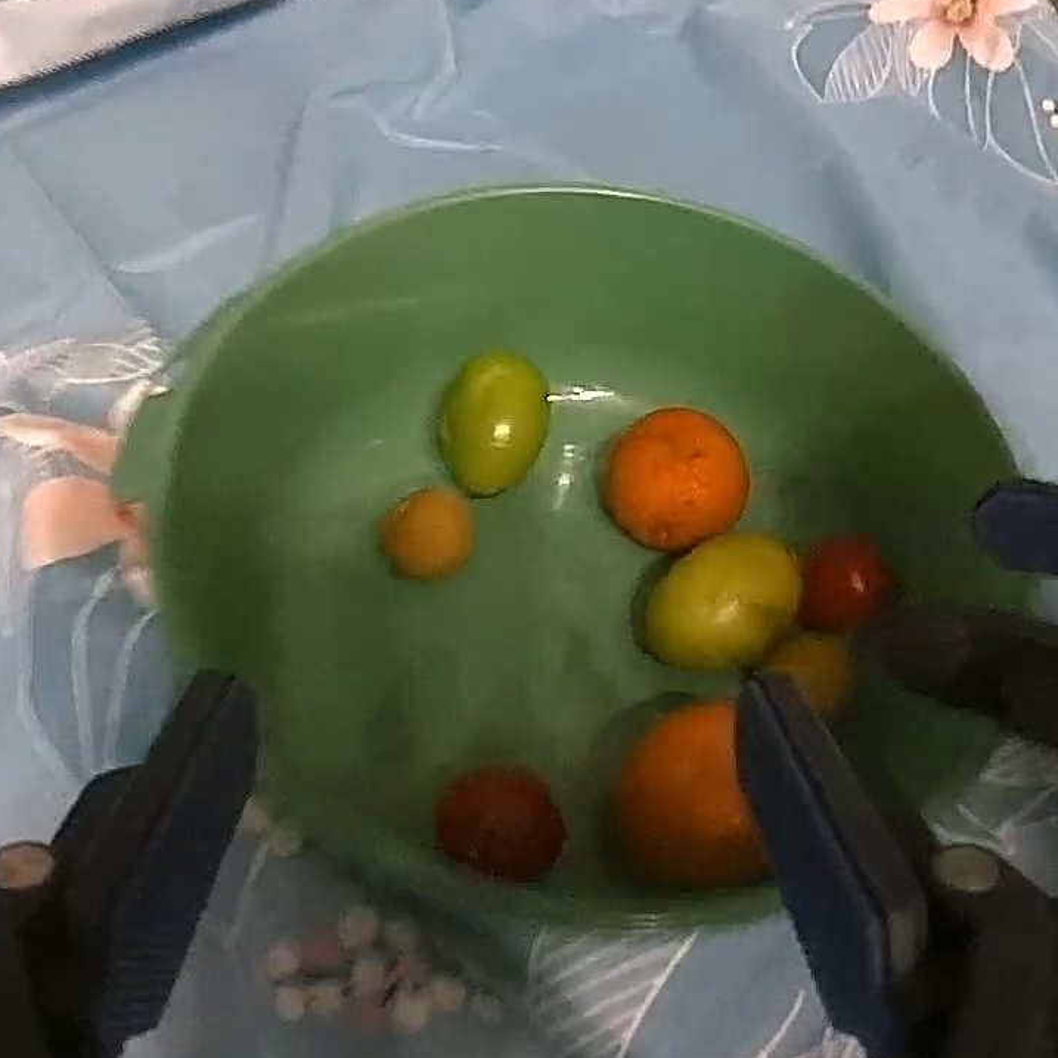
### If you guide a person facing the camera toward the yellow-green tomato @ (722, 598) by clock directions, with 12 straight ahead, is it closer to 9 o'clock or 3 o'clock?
9 o'clock

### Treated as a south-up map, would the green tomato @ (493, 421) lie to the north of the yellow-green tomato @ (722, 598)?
no

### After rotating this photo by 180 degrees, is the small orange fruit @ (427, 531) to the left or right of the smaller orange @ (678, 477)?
right

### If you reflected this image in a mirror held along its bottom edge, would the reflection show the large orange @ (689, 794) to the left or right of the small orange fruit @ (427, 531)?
right

